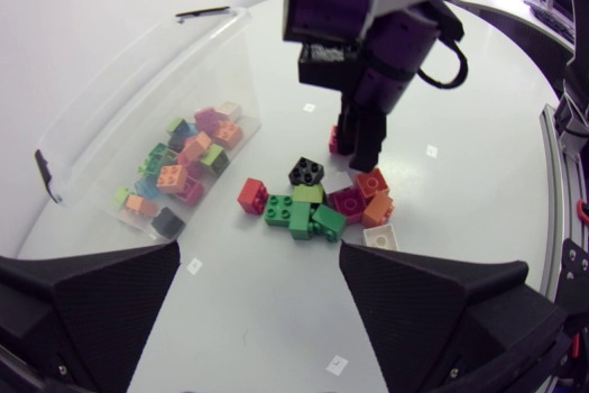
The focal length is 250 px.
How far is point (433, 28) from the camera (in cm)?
12.1
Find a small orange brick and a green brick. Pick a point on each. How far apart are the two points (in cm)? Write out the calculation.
Small orange brick: at (143, 207), depth ≈ 24.9 cm
Green brick: at (277, 209), depth ≈ 28.2 cm
Gap in the image plane ≈ 14.4 cm
Depth gap = 28.2 - 24.9 = 3.3 cm
Straight-line distance = √(gap in the image plane² + depth gap²) = √(14.4² + 3.3²) = 14.8 cm
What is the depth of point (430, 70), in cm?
35.9
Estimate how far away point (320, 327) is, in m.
0.221
